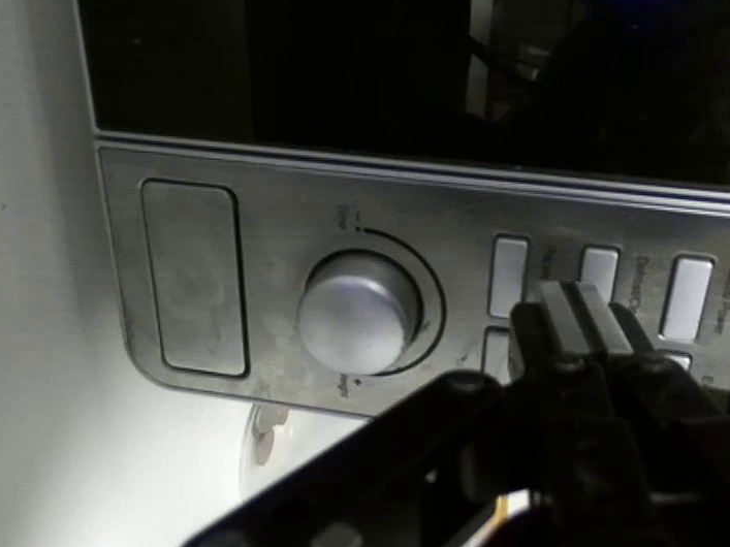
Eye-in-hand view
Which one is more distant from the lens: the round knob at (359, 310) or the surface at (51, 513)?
the surface at (51, 513)
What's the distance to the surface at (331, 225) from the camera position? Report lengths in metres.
about 0.201 metres
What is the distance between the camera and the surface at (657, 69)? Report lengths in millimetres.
about 159 millimetres
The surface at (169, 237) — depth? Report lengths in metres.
about 0.221 metres
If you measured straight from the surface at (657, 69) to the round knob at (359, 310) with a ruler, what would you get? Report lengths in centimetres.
about 9.2 centimetres
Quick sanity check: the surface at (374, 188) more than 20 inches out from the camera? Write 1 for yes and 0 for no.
0
